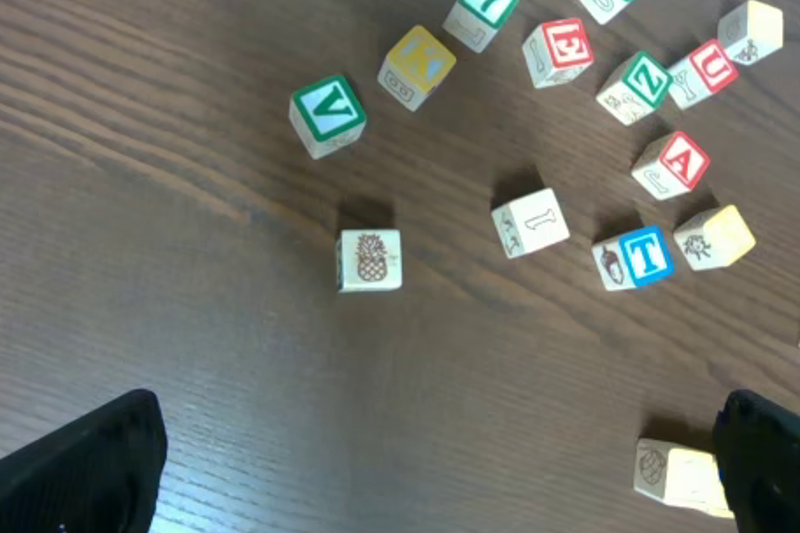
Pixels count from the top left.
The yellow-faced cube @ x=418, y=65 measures 39 mm across.
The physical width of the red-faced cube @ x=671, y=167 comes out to 38 mm.
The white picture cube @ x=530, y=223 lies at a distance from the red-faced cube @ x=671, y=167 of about 104 mm.
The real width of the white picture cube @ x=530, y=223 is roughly 38 mm.
